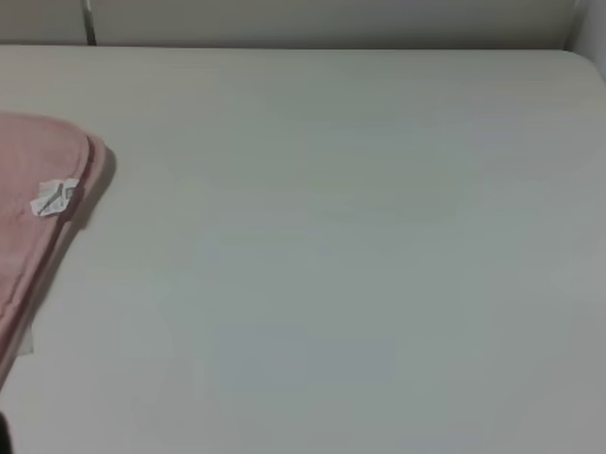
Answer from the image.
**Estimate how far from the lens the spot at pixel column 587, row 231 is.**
Its depth is about 55.5 centimetres.

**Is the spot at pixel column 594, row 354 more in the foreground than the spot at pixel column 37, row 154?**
Yes

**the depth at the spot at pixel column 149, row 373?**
About 44.8 centimetres from the camera.

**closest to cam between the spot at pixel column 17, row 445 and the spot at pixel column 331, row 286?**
The spot at pixel column 17, row 445 is closer to the camera.

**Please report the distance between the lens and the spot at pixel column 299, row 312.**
Close to 48.6 centimetres.

